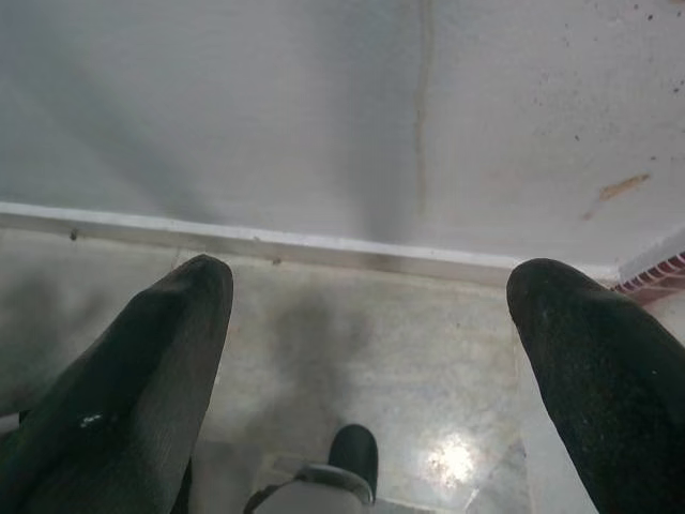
depth to the white baseboard seen at (322, 252): 65.7 centimeters.
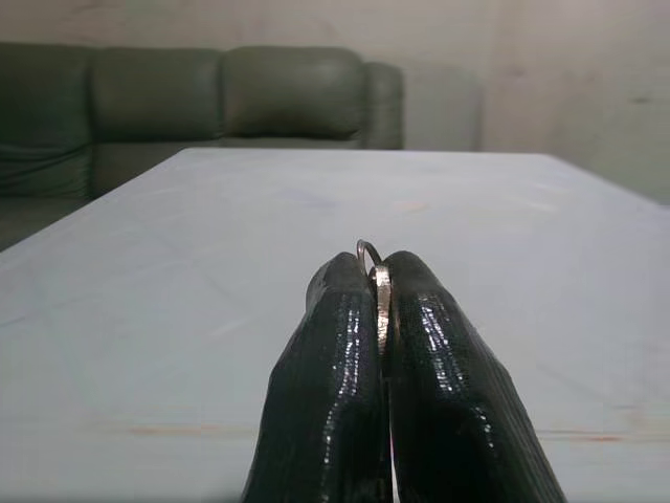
depth to pixel (156, 485): 17.7 centimeters.
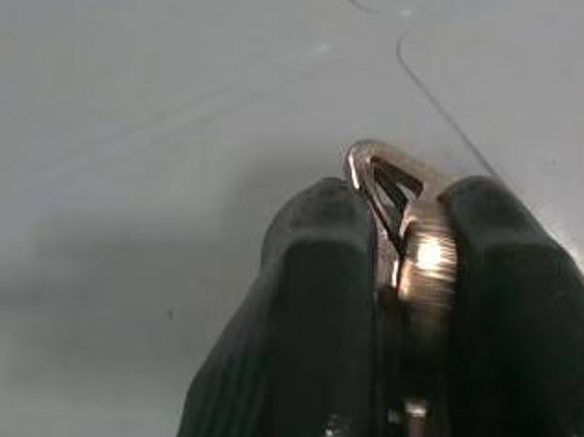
depth to pixel (492, 146): 13.6 centimeters.
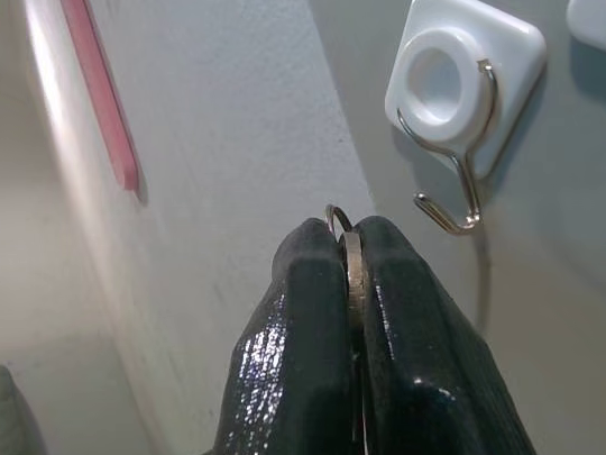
depth to pixel (379, 258): 7.6 centimeters.
